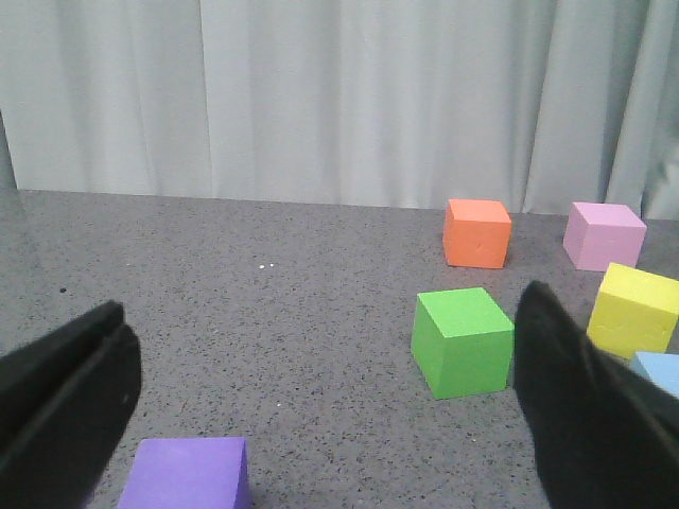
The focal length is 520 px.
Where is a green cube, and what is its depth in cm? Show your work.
Location: (463, 341)
Endpoints: (458, 290), (467, 394)
Size in pixels = sqrt((467 - 458)^2 + (394 - 290)^2) = 104 px
Real size: about 8.4 cm
Depth = focal length * real size / size in pixels = 520 * 8.4 / 104 = 42.0 cm
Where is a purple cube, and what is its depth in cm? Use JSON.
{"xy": [188, 473], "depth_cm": 28.3}
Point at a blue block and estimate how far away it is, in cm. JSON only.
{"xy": [660, 371], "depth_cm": 36.4}
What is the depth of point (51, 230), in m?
0.656
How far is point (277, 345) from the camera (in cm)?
47.1
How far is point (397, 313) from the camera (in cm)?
51.9
